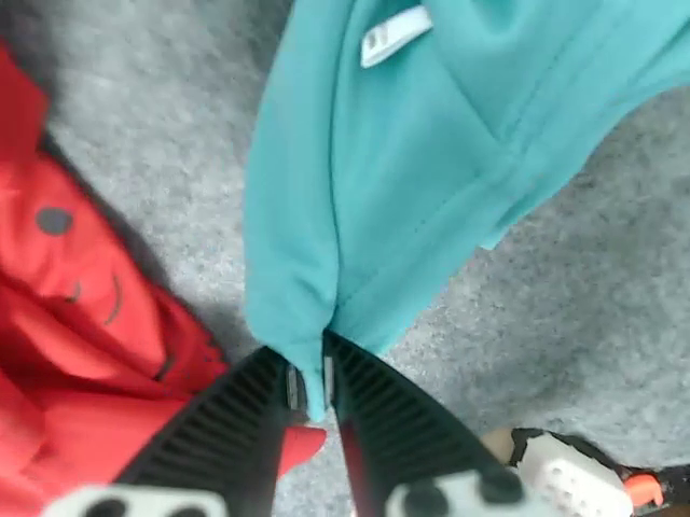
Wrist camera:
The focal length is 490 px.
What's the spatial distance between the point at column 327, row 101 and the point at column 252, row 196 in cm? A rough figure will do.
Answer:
3
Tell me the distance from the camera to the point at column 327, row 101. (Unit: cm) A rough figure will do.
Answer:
13
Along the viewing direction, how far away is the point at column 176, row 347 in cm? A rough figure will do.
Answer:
17
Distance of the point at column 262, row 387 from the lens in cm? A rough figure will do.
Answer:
11
